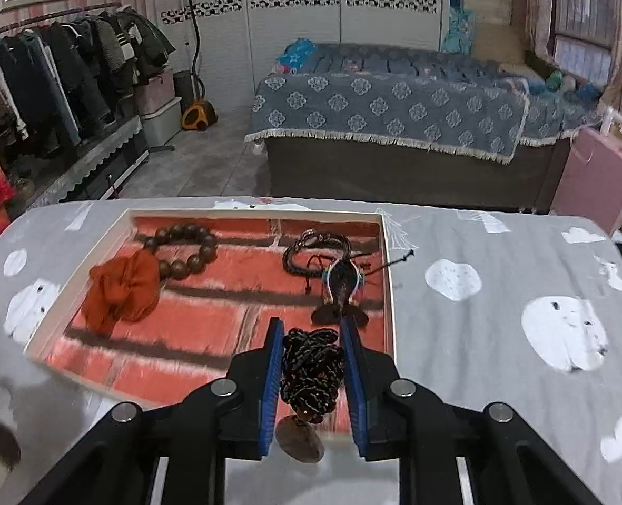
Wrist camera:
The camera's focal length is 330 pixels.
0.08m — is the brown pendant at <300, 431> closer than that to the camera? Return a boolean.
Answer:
False
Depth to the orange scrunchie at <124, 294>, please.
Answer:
0.273m.
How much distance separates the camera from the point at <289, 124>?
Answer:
1.371m.
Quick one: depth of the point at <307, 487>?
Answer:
0.177m.
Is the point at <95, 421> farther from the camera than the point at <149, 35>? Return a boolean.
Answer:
False
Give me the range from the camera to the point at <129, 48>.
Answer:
1.595m.
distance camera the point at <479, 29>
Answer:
2.421m.
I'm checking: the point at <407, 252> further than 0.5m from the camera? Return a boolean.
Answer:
False
